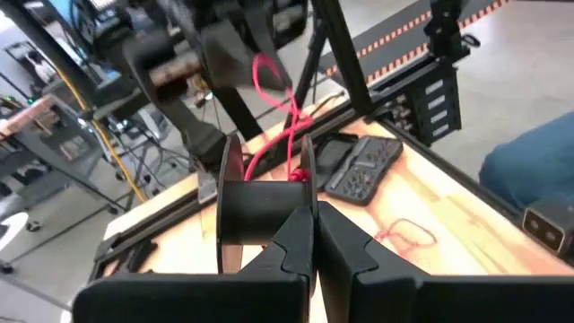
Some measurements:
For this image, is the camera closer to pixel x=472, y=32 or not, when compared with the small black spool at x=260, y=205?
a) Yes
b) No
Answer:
b) No
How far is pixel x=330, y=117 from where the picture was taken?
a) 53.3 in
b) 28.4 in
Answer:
b) 28.4 in
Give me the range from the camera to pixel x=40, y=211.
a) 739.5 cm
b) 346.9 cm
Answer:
b) 346.9 cm
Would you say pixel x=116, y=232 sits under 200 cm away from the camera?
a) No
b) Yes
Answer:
b) Yes
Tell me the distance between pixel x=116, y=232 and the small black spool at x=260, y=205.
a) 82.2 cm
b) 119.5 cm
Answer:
a) 82.2 cm
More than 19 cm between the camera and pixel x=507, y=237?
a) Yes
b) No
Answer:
a) Yes
